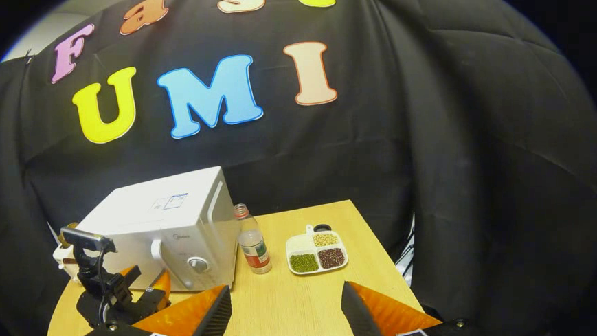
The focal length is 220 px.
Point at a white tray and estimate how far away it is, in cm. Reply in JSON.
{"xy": [299, 244], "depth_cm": 60.3}
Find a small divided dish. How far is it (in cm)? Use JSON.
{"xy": [329, 258], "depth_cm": 53.9}
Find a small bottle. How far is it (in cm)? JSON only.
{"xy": [250, 239], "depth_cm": 48.8}
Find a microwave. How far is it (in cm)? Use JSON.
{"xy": [164, 217], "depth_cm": 40.1}
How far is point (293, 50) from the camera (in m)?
0.642
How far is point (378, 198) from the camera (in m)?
0.901
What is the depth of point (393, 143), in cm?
80.9
